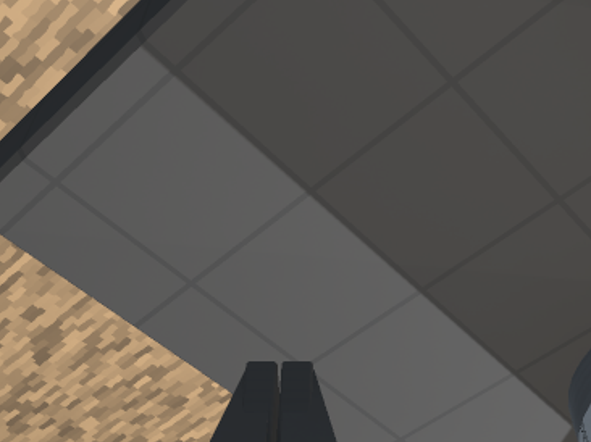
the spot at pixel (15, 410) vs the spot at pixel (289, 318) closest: the spot at pixel (289, 318)
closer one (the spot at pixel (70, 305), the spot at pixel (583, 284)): the spot at pixel (583, 284)
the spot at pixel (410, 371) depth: 9.8 inches
